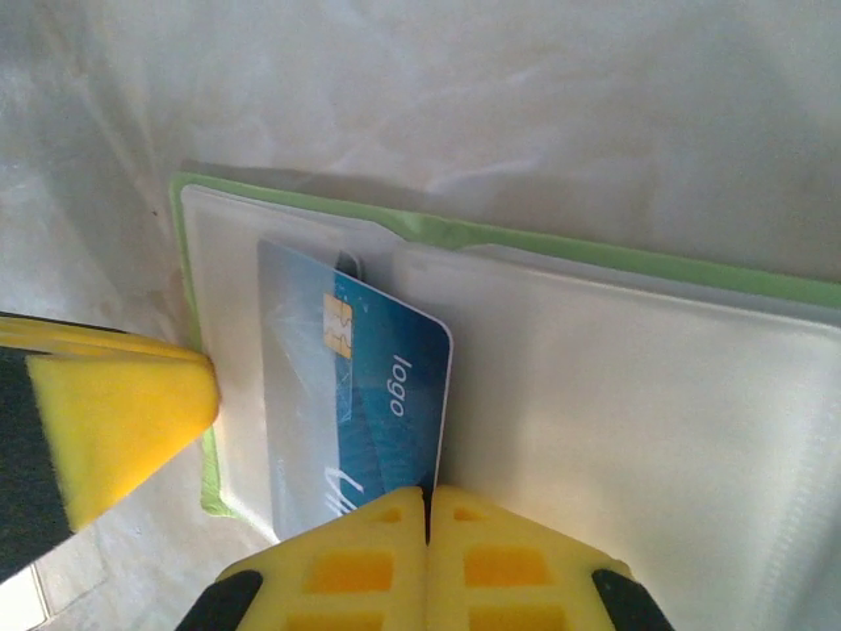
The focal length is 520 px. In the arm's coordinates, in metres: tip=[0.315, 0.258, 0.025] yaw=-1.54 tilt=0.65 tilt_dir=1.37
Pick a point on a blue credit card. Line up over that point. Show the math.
Blue credit card: at (355, 360)
Spot straight below the gripper: (455, 487)
Offset right in the image: about -0.020 m
Offset up in the image: about 0.025 m
Image right, in the arm's axes = (cos(yaw), sin(yaw)) = (cos(-1.54), sin(-1.54)) = (0.031, -1.000)
Image up, in the arm's axes = (-sin(yaw), cos(yaw)) = (1.000, 0.031)
Move = offset right * image right + offset up * image up = -0.020 * (0.031, -1.000) + 0.025 * (1.000, 0.031) = (0.024, 0.021) m
New position = tip + move = (0.315, 0.258) + (0.024, 0.021) = (0.339, 0.279) m
Distance to move = sqrt(0.024^2 + 0.021^2) = 0.032 m
Lined up already (within 0.02 m)? 0.032 >= 0.02, so no
